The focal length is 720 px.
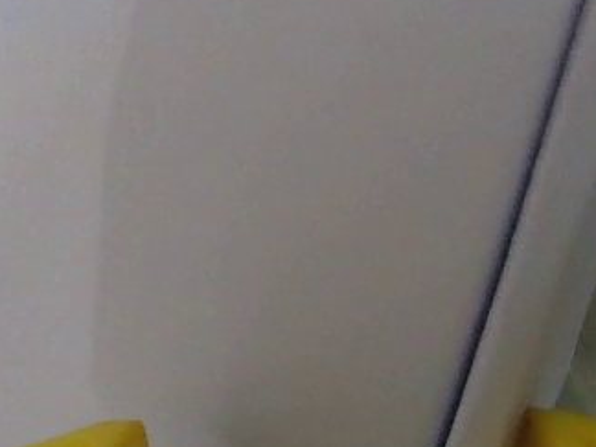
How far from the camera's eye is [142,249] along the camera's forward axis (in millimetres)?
114

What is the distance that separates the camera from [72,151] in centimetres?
12.2

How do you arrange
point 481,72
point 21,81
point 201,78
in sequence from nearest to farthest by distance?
point 481,72 → point 201,78 → point 21,81

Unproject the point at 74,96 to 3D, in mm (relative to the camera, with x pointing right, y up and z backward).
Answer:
(-38, 21, -121)

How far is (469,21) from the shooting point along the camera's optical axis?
8.1 centimetres

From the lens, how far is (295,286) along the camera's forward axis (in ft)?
0.319

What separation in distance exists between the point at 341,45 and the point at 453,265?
3.1cm

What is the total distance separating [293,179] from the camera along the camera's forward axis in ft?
0.316

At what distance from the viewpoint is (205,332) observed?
10.7 cm

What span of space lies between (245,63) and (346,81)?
0.017 m

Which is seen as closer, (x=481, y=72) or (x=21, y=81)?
(x=481, y=72)

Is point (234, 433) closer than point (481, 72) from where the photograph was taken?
No

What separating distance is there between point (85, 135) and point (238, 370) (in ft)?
0.156

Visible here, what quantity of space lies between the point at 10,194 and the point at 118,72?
35 mm

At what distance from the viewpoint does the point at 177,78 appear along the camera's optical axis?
108 millimetres

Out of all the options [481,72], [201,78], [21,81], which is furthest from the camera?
[21,81]

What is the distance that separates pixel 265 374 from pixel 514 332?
0.036 meters

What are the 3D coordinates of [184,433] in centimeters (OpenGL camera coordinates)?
(-1.7, -3.1, -11.1)

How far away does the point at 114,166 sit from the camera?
116mm

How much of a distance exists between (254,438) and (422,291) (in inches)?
1.36

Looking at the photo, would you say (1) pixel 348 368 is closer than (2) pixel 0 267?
Yes

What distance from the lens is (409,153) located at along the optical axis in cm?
8.6

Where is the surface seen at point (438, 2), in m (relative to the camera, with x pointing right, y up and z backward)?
(0.017, 0.026, -0.083)
